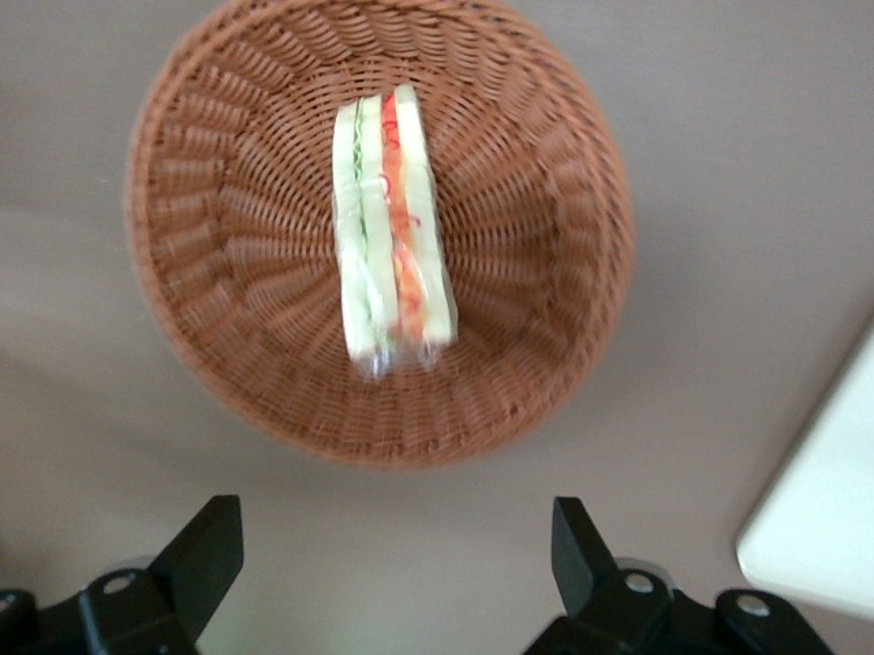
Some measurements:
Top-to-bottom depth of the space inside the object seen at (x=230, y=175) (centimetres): 4.7
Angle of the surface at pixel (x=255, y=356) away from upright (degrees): 38
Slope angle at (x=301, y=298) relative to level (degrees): 1
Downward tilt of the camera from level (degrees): 68
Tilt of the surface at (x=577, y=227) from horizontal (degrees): 60
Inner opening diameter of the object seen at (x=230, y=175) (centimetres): 27.7
